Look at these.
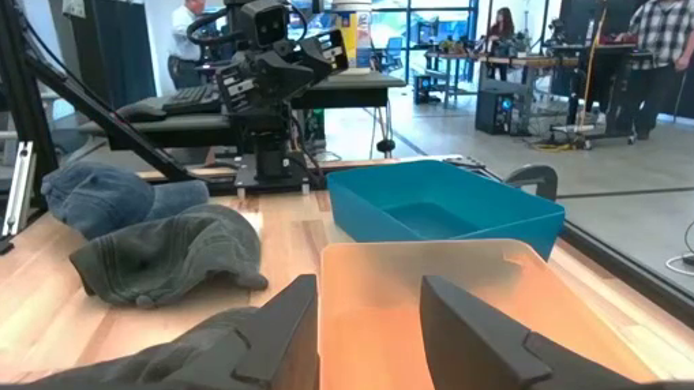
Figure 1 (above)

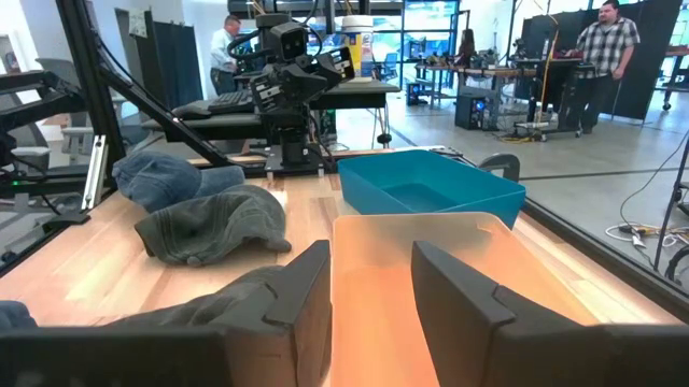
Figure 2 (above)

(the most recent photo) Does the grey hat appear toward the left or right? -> left
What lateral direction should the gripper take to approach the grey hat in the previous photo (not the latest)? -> left
